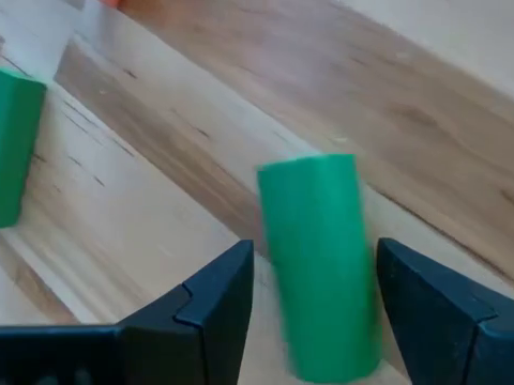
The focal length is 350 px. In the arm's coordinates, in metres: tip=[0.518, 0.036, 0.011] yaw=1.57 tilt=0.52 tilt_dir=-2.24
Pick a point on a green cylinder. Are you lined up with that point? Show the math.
Green cylinder: pixel (321, 268)
Where the gripper would land: (318, 252)
Error right in the image ≈ 0.004 m
Error up in the image ≈ -0.003 m
Image right, in the arm's axes = (cos(yaw), sin(yaw)) = (cos(1.57), sin(1.57)) = (0.001, 1.000)
Image up, in the arm's axes = (-sin(yaw), cos(yaw)) = (-1.000, 0.001)
Move = error right × image right + error up × image up = 0.004 × (0.001, 1.000) + (-0.003) × (-1.000, 0.001) = (0.003, 0.004) m
New position = tip + move = (0.518, 0.036) + (0.003, 0.004) = (0.521, 0.040) m
Distance to move = √(0.003² + 0.004²) = 0.005 m
Lined up (within 0.02 m)? 0.005 < 0.02, so yes
